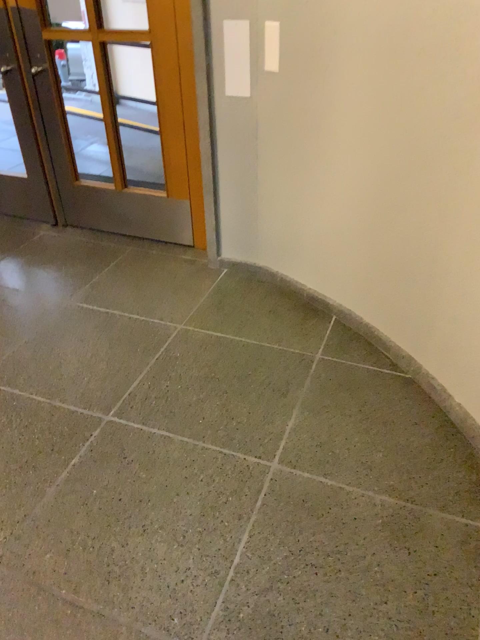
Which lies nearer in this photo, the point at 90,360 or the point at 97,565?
the point at 97,565

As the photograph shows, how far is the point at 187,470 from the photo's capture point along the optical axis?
1.99 meters

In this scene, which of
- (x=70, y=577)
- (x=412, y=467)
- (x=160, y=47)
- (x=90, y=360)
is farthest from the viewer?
(x=160, y=47)

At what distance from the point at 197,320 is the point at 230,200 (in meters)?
0.70

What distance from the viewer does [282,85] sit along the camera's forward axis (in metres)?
2.44

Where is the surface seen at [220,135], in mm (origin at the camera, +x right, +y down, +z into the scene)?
(-99, -928, 2762)

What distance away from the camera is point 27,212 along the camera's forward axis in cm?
379

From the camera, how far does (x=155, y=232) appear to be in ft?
11.3

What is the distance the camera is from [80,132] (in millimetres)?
4023

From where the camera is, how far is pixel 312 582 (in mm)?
1620

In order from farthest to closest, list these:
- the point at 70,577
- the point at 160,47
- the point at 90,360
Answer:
the point at 160,47, the point at 90,360, the point at 70,577

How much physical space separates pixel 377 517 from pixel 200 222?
2.06 meters

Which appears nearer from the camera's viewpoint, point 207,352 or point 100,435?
point 100,435

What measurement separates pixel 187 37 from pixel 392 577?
8.46 ft

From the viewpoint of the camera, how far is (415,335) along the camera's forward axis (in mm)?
2275

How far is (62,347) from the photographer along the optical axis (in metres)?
2.62

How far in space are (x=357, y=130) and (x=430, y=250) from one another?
1.96 feet

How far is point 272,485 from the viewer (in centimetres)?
192

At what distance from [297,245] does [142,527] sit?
5.27 feet

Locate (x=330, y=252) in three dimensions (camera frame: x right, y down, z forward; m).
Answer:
(0.45, -0.30, 2.63)

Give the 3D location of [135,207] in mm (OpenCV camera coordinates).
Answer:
(-672, -682, 3424)

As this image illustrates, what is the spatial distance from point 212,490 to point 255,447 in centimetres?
25
